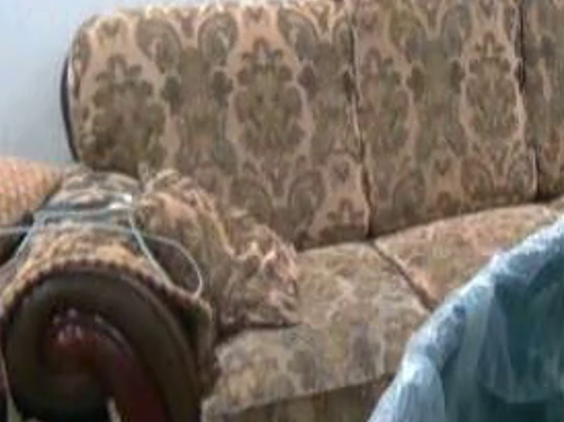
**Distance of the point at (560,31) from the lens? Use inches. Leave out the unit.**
78.0

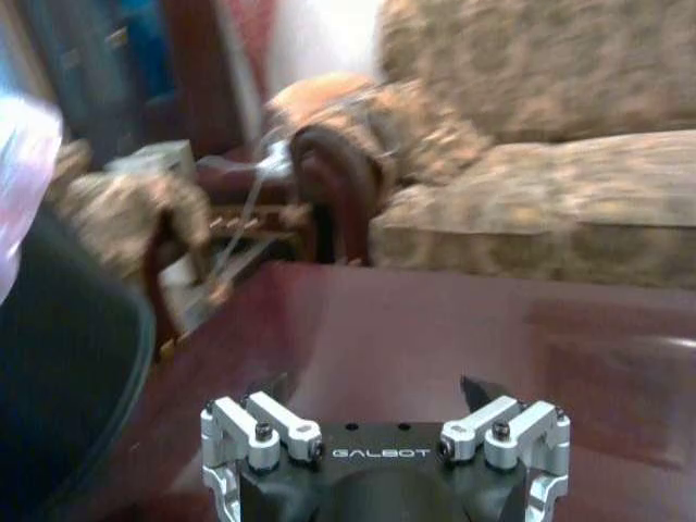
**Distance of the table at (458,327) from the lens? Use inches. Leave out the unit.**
21.6

